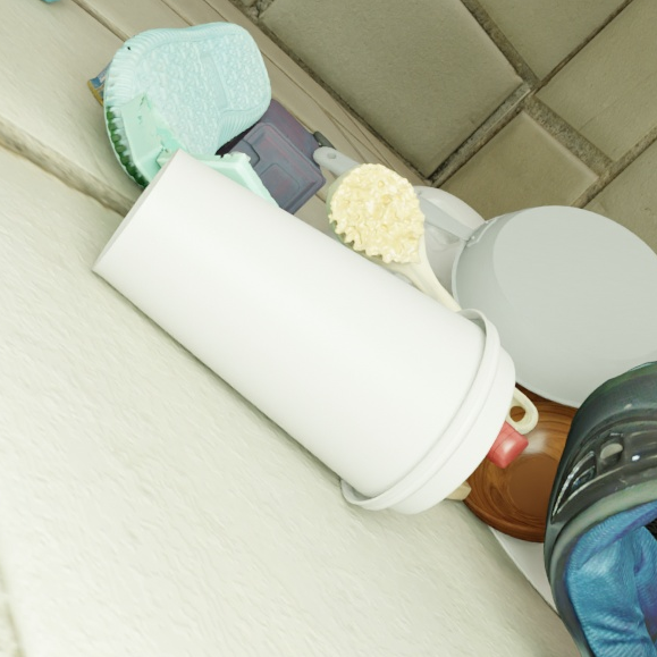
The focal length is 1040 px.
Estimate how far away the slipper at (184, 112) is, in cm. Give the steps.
Edge pixels: (105, 123), (265, 66)
Real size parallel to the image plane ~ 13.4 cm
Size in the image = sqrt((265 - 105)**2 + (123 - 66)**2) = 170 px
Distance from the camera = focal length * real size / size in the image = 1040 * 13.4 / 170 = 82.0 cm
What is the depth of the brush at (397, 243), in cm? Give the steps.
Edge pixels: (367, 164), (522, 433)
Real size parallel to the image plane ~ 21.7 cm
Size in the image = sqrt((522 - 367)**2 + (433 - 164)**2) = 310 px
Distance from the camera = focal length * real size / size in the image = 1040 * 21.7 / 310 = 72.8 cm
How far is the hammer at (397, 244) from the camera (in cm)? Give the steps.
Edge pixels: (342, 172), (527, 447)
Real size parallel to the image plane ~ 23.5 cm
Size in the image = sqrt((527 - 342)**2 + (447 - 172)**2) = 331 px
Distance from the camera = focal length * real size / size in the image = 1040 * 23.5 / 331 = 73.8 cm
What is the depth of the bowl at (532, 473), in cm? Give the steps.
Edge pixels: (535, 394), (502, 533)
Real size parallel to the image plane ~ 11.2 cm
Size in the image = sqrt((535 - 502)**2 + (533 - 394)**2) = 143 px
Distance from the camera = focal length * real size / size in the image = 1040 * 11.2 / 143 = 81.5 cm
